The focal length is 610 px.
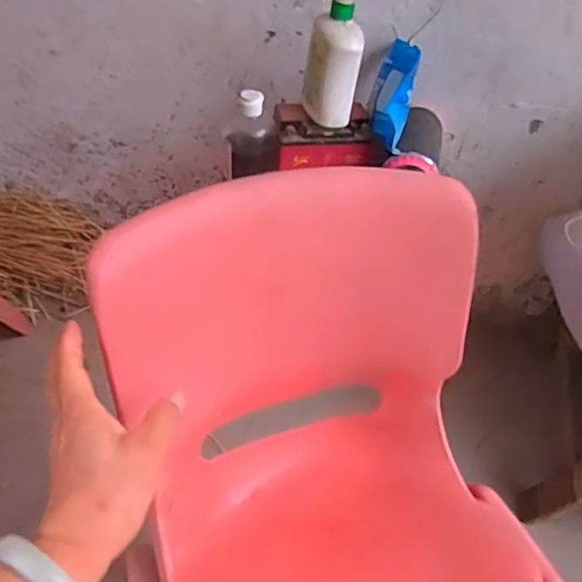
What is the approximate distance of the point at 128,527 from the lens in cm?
36.2

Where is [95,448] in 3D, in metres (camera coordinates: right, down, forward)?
(-0.119, 0.096, 0.370)

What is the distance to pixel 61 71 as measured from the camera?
1048 mm

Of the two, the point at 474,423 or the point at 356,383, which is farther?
the point at 474,423

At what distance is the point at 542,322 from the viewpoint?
1.093 metres

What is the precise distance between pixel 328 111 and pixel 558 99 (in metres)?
0.337

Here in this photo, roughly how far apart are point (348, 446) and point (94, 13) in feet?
2.591

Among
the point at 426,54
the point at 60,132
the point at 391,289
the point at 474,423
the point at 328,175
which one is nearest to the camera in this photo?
the point at 328,175

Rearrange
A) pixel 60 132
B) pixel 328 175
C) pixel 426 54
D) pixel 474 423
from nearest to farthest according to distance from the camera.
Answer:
pixel 328 175 < pixel 426 54 < pixel 474 423 < pixel 60 132

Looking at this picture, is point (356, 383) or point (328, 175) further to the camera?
point (356, 383)

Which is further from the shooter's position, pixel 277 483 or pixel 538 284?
pixel 538 284

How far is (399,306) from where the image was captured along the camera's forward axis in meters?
0.540

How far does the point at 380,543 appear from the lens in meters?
0.532

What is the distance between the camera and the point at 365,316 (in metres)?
0.546

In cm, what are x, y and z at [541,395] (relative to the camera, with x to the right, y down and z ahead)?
(40.2, 16.9, 97.8)

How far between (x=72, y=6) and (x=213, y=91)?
0.253m

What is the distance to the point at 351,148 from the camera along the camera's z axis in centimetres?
84.7

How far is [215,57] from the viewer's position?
0.962 metres

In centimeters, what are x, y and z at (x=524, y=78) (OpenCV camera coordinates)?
(33.0, -29.9, 85.9)

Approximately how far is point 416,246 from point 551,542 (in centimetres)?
58.8

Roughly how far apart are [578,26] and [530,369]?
1.748ft

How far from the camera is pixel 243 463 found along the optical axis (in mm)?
564

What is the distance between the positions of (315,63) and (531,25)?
0.301m
